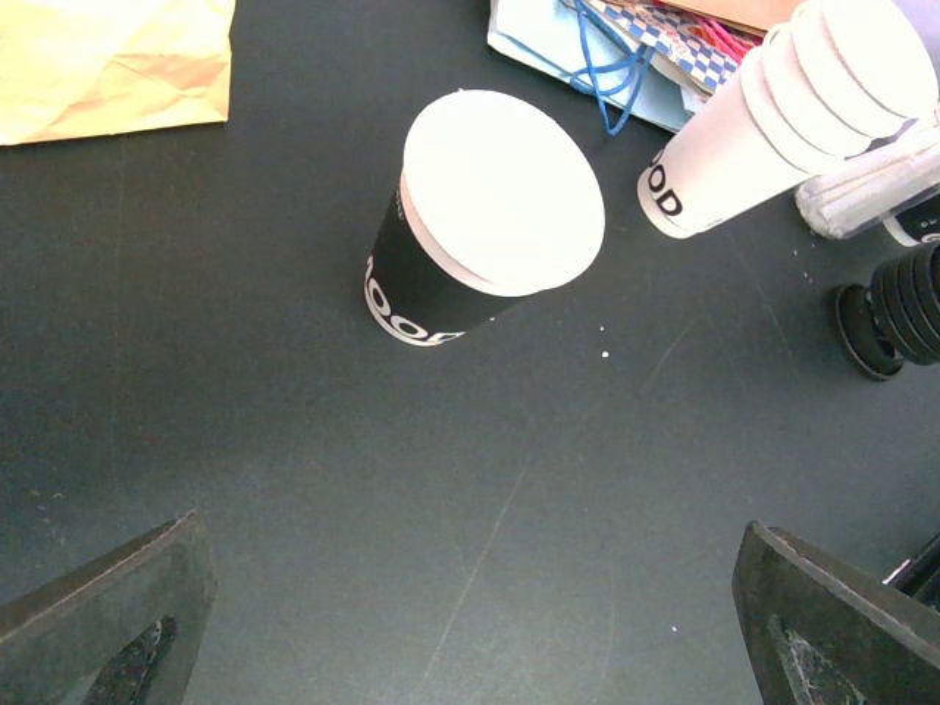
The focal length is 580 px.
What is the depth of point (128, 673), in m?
0.080
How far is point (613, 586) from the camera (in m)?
0.313
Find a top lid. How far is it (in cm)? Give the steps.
Pixel: (504, 190)
Endpoints: (434, 103), (573, 277)
Apparent span = √((573 − 434)² + (277 − 103)²) = 223 px
Physical span ≈ 8.6 cm
Depth = focal length × physical span ÷ apparent span = 580 × 8.6 ÷ 223 = 22.4 cm
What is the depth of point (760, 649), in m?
0.087
